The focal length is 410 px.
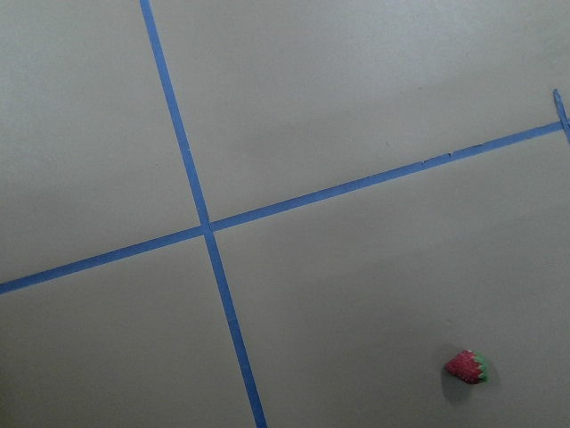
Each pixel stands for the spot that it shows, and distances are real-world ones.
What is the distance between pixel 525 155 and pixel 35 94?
1.714ft

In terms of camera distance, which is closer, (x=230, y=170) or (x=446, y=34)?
(x=230, y=170)

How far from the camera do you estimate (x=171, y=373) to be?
39.9 cm

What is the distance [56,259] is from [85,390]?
12.9 centimetres

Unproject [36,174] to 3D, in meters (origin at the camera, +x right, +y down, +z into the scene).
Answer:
(-0.254, -0.043, 0.421)

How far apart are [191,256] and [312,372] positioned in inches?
6.48

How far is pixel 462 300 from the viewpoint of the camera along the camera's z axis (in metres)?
0.418

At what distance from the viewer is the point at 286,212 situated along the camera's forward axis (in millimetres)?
424

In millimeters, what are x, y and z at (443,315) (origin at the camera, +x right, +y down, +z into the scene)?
(159, 99, 415)

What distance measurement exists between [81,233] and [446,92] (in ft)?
1.341

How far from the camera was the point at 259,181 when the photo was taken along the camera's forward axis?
428 mm

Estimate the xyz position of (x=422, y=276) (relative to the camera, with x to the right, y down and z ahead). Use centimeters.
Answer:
(13.9, 6.1, 42.0)

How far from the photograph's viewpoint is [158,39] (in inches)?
17.48

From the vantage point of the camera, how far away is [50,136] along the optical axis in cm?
42.7

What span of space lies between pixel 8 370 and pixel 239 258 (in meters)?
0.244

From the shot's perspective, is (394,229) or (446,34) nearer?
(394,229)

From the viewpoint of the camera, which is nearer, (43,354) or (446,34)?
(43,354)

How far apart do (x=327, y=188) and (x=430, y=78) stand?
0.548ft

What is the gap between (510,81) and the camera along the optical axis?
1.484 feet

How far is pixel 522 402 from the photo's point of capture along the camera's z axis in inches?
15.97

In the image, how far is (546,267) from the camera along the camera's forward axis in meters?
0.426
